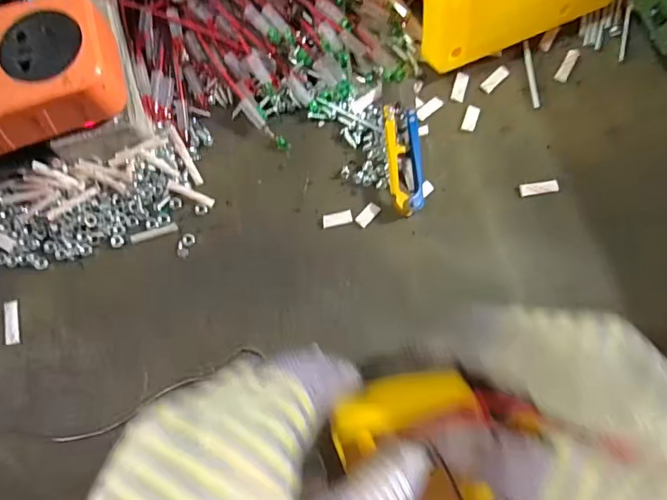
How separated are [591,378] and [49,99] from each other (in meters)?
0.259

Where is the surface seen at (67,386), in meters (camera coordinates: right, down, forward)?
(-0.146, 0.075, 0.253)

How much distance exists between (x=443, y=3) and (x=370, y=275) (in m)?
0.153

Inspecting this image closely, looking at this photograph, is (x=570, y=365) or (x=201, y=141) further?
(x=201, y=141)

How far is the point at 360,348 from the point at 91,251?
0.547 feet

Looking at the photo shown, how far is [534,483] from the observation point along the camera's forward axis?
0.160 meters

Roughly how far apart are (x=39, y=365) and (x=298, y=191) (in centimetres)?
17.6

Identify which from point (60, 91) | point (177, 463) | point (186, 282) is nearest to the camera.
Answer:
point (177, 463)

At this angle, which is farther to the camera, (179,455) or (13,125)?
(13,125)

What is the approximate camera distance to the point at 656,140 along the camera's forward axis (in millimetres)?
286

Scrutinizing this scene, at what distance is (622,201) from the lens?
276mm

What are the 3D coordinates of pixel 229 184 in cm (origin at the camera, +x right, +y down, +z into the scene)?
(-6.3, -4.0, 28.2)

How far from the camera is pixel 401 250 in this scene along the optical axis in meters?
0.267

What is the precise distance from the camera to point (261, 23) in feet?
0.907

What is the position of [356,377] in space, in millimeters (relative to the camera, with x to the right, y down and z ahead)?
(10, 53, 194)

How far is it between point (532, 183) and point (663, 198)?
0.242ft

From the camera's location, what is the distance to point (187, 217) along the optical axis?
0.902 feet

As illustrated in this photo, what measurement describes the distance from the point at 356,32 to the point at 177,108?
11.9 cm

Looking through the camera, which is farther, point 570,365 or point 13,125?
point 13,125

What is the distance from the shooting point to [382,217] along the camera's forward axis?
10.91 inches

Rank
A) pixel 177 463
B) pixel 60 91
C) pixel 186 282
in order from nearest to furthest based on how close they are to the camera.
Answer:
pixel 177 463, pixel 60 91, pixel 186 282

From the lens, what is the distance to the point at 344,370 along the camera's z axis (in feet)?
0.627

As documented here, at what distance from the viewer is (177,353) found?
25.1 centimetres
